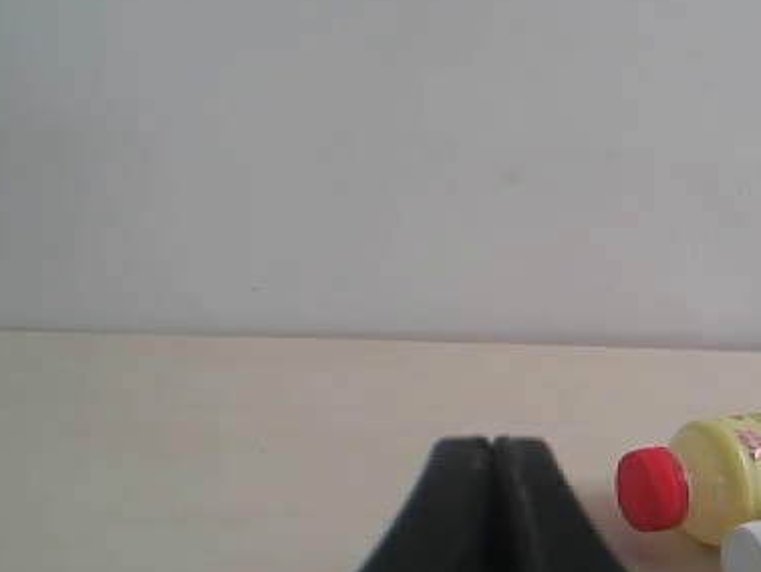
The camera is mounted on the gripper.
Is the gap between the gripper fingertips and the yellow bottle larger than 84 cm, measured in a straight line? Answer in JSON.
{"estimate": false}

Is the direct distance between the red cap at <651, 484> and the gripper's fingertips over 20 cm? Answer in JSON.
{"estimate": true}

